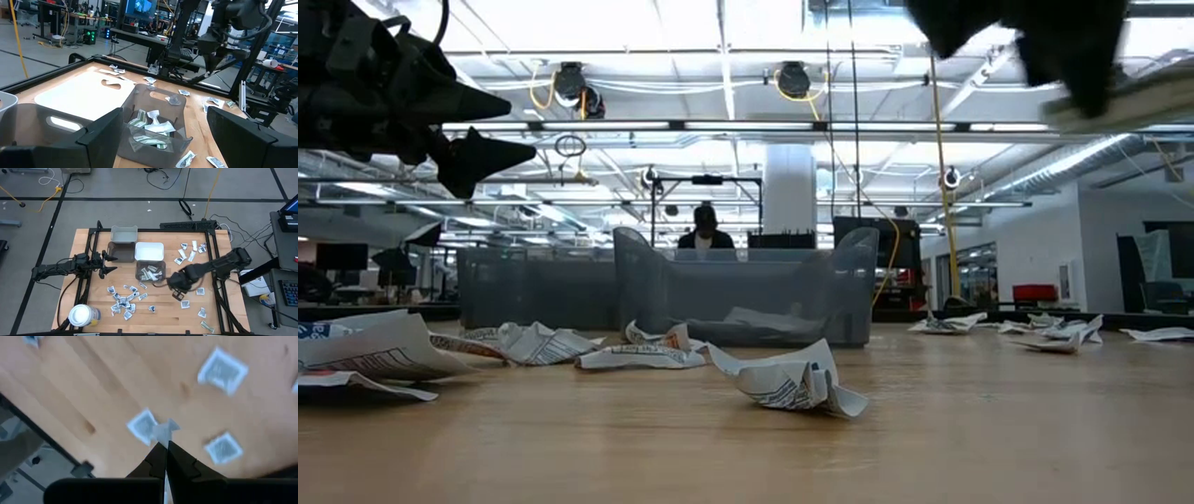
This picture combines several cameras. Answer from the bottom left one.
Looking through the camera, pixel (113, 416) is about 0.26 metres away.
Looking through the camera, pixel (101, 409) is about 0.25 metres away.
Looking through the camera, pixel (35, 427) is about 0.28 metres away.
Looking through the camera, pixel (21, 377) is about 0.24 metres away.
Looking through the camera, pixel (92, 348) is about 0.21 metres away.
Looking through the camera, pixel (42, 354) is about 0.22 metres away.
